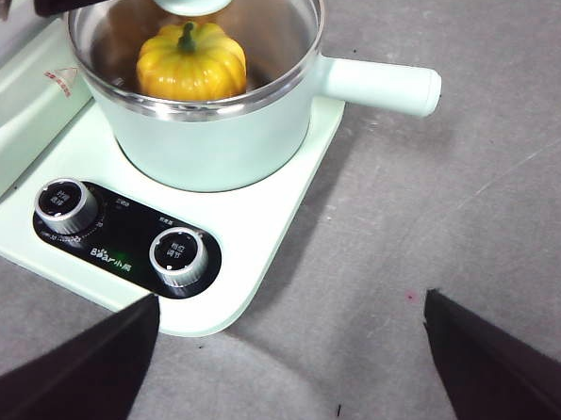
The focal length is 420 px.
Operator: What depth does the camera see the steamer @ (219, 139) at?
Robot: Depth: 25.7 centimeters.
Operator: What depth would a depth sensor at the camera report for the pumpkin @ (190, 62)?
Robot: Close to 30.2 centimeters.
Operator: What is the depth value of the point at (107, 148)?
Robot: About 32.8 centimeters.
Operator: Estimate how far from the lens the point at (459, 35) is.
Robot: I'd say 48.6 centimeters.
